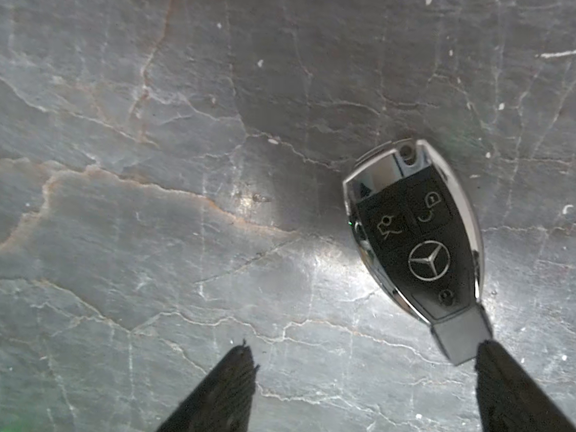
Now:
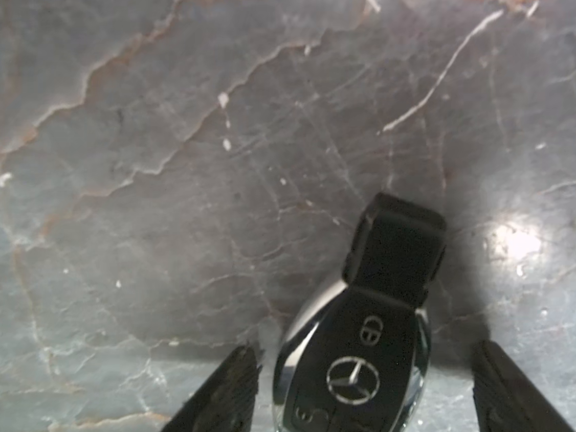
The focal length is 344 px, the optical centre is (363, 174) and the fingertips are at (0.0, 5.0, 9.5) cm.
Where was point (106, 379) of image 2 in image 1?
[184, 145]
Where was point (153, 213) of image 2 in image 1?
[334, 19]
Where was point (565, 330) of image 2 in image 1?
[568, 269]
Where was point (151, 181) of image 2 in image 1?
out of view
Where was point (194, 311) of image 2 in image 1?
[311, 122]
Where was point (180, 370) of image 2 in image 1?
[261, 168]
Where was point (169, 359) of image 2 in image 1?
[258, 154]
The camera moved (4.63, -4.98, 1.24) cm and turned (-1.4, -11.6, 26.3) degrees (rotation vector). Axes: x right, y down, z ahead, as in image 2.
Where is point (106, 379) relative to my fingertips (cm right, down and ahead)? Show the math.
Same point in image 1: (184, 145)
Lens distortion: small, but non-square pixels can throw off triangulation
Estimated depth ≈ 10.6 cm
Right of the camera ≈ -8.0 cm
Down from the camera ≈ 6.0 cm
From the fingertips = (right, down, depth) - fingertips = (-8.0, 6.0, 10.6) - (0.0, 5.0, 9.5) = (-8.0, 1.0, 1.1) cm
Is that point where the fingertips would close? no
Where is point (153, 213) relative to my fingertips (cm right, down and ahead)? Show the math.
Same point in image 1: (334, 19)
Lens distortion: small
Without the rotation = (334, 19) rotated by (1.4, 11.6, -26.3) degrees = (334, 25)
Parallax in y = 25 - 213 = -188 px
Pixels from centre = 25 - 174 = -149 px
Depth = (focal length * move down - pixels from centre * move ahead) / parallax = (344 * (-4.98) - (-149) * 1.24) / (-188) = (-1713.12 - (-184.76)) / (-188) = -1528.36 / (-188) = 8.1 cm
Right of the camera = (x - centre x) * depth / focal length = (153 - 363) * 8.1 / 344 = -4.9 cm
Down from the camera = (y - centre y) * depth / focal length = (213 - 174) * 8.1 / 344 = 0.9 cm
From the fingertips = (right, down, depth) - fingertips = (-4.9, 0.9, 8.1) - (0.0, 5.0, 9.5) = (-4.9, -4.1, -1.4) cm
Is that point where the fingertips would close? no
